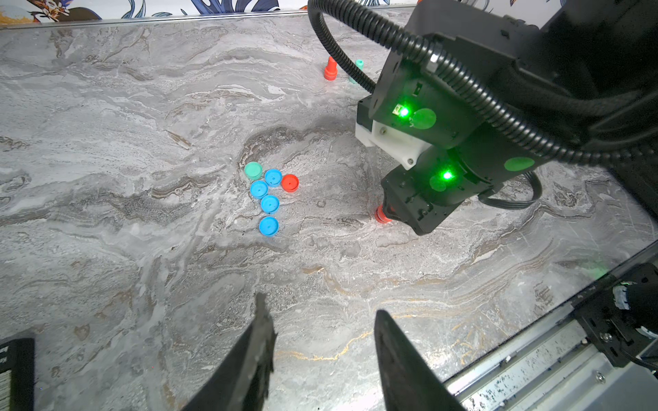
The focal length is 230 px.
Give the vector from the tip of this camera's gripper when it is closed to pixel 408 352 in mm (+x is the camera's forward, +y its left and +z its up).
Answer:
(-26, -25, 6)

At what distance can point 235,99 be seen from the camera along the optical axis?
0.413 metres

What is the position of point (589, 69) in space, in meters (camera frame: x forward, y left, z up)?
(0.119, -0.137, 0.060)

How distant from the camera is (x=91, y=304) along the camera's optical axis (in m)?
0.255

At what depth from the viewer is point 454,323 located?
0.996ft

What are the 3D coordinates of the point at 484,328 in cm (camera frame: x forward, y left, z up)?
(30.7, -21.3, -16.8)

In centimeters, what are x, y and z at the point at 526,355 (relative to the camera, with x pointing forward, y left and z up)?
(29.9, -26.3, -19.7)

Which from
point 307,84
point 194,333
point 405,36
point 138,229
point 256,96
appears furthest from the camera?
point 307,84

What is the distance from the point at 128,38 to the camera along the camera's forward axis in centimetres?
44.2

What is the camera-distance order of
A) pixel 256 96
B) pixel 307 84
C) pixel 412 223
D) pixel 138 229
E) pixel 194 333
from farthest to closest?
pixel 307 84, pixel 256 96, pixel 138 229, pixel 194 333, pixel 412 223

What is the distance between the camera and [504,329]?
1.015ft

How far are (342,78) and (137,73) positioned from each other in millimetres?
376

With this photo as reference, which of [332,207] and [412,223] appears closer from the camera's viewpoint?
[412,223]

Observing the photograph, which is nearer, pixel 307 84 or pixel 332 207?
pixel 332 207

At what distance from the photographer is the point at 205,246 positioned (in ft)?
0.980

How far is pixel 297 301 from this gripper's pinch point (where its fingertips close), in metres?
0.208

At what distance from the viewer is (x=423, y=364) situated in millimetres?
65

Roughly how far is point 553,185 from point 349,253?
0.422 meters

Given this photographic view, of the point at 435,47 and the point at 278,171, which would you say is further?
the point at 278,171

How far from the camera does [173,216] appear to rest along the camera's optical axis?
1.012 feet

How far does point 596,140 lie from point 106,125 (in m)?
0.532

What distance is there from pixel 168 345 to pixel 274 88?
396 millimetres

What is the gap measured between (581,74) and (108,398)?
0.432 m

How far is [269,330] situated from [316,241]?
231 millimetres

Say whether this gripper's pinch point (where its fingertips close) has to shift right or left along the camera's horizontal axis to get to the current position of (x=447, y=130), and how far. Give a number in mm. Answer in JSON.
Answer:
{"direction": "right", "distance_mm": 75}

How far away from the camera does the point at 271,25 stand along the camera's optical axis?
52.5 centimetres

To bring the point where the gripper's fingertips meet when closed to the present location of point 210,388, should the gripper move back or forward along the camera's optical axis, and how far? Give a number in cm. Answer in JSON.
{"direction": "back", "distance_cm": 3.6}
